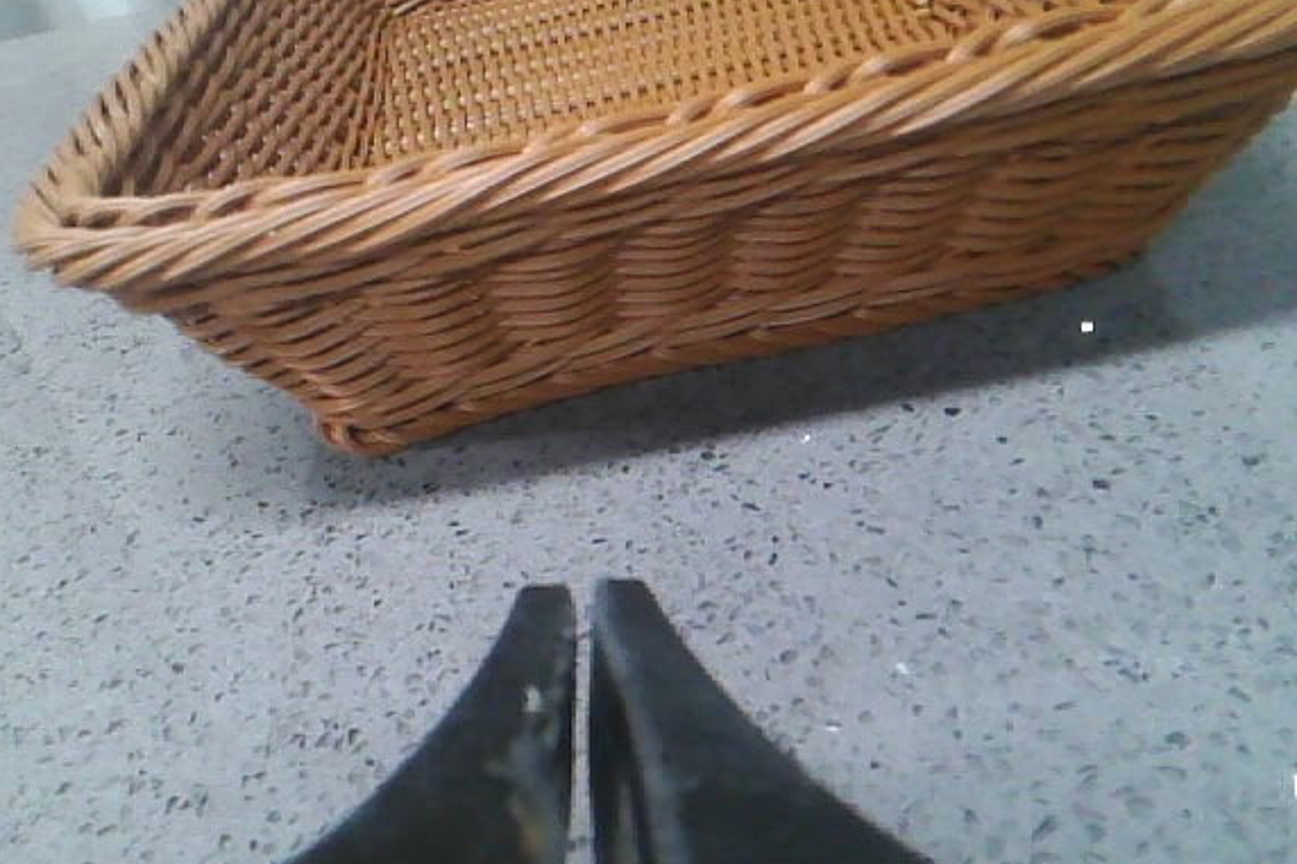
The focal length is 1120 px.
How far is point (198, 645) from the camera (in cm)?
19.0
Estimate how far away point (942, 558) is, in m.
0.17
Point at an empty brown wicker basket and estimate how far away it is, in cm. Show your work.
Pixel: (595, 241)
Edges: (37, 178), (1207, 178)
Span in the image = 1207 − 37 = 1170 px
Physical span ≈ 20.7 cm
Depth = focal length × physical span / span in the image = 1120 × 20.7 / 1170 = 19.8 cm
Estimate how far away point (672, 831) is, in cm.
6.7
